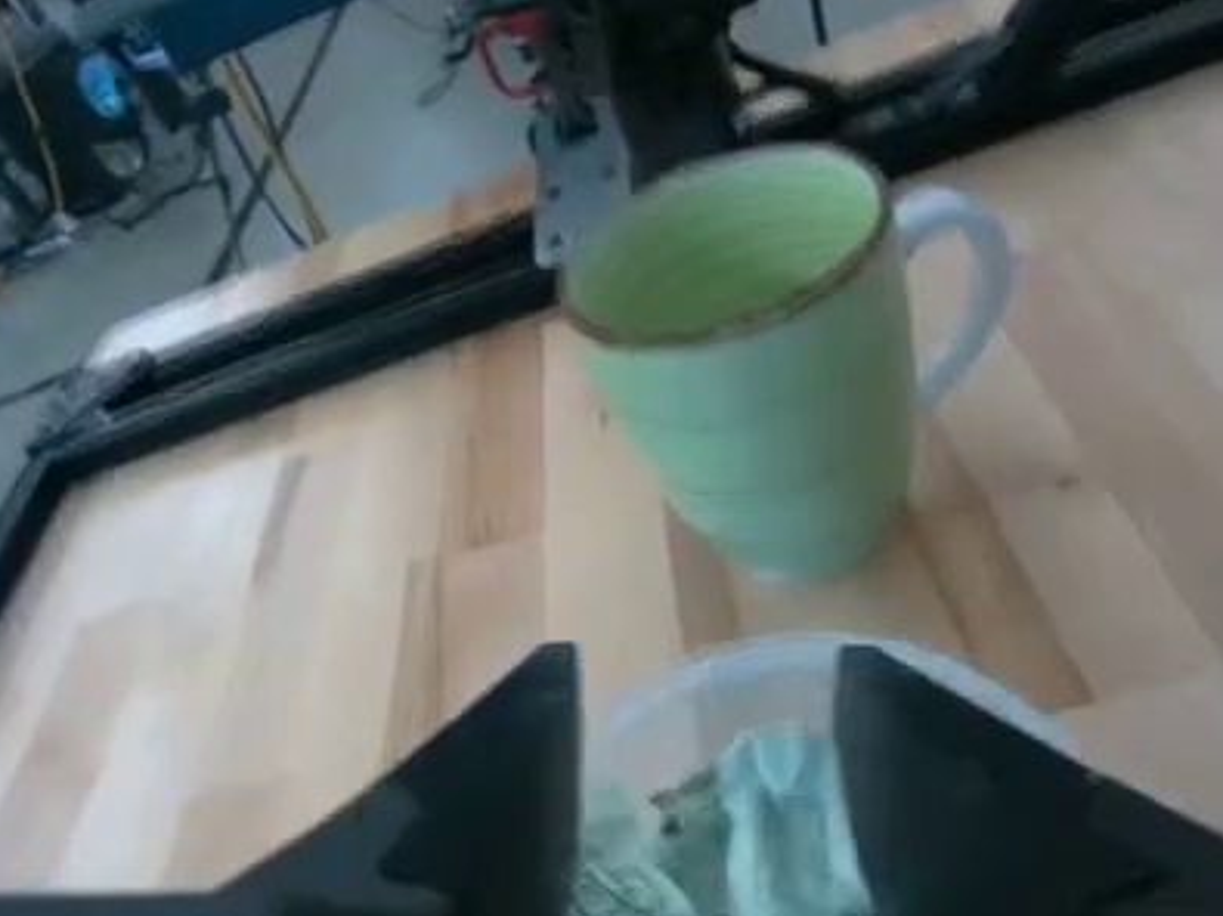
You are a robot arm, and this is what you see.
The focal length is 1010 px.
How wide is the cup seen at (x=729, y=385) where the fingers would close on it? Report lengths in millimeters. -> 98 mm
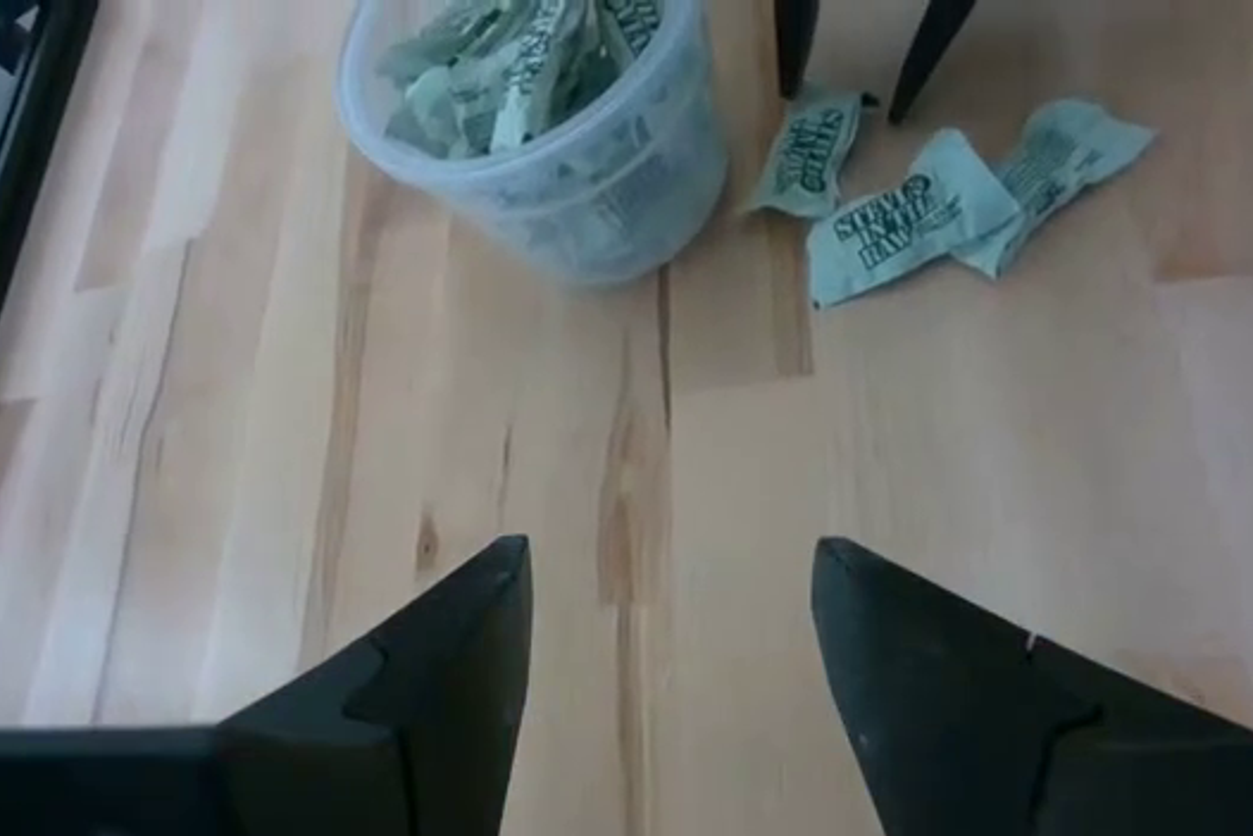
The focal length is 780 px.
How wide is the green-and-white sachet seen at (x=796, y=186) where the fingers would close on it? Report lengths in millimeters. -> 22 mm
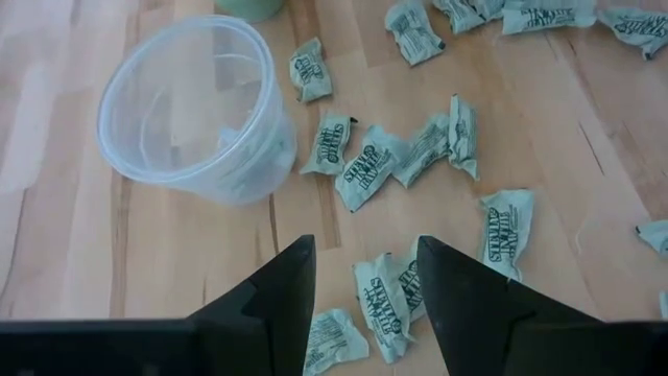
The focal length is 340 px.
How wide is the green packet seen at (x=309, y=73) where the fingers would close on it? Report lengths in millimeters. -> 30 mm
